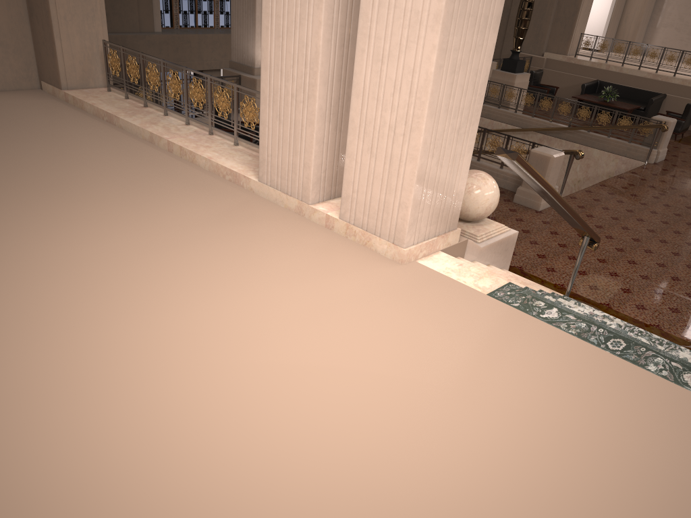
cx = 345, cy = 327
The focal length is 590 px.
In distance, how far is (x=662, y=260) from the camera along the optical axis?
7.64 meters

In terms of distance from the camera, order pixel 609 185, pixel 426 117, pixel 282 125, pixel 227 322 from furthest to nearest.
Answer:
1. pixel 609 185
2. pixel 282 125
3. pixel 426 117
4. pixel 227 322

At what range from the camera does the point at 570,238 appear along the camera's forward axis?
799 cm

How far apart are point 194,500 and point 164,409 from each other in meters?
0.61

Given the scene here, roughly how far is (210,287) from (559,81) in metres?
16.2

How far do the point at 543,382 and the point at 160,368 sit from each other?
84.2 inches

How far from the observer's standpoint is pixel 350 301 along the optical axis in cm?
399

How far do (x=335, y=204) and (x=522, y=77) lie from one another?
35.8 feet

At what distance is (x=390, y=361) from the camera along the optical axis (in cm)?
344

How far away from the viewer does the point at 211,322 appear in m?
3.61

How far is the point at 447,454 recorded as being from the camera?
2.83 m

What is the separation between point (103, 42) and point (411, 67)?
5377 mm

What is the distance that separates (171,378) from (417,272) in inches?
82.6

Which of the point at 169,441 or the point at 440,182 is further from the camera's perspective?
the point at 440,182

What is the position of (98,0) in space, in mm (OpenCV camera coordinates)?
(-3128, -4136, 7518)

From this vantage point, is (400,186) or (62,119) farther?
(62,119)

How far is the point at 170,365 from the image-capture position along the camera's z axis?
3.21 meters

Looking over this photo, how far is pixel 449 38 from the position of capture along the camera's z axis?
12.5 feet

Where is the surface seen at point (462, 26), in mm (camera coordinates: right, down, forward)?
(759, -1948, 3852)

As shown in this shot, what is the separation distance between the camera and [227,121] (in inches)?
362

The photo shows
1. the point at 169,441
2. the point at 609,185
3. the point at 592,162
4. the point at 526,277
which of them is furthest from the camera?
the point at 592,162

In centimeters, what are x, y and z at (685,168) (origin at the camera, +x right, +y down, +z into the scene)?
(673, -313, 1174)

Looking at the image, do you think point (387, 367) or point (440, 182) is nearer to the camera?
point (387, 367)
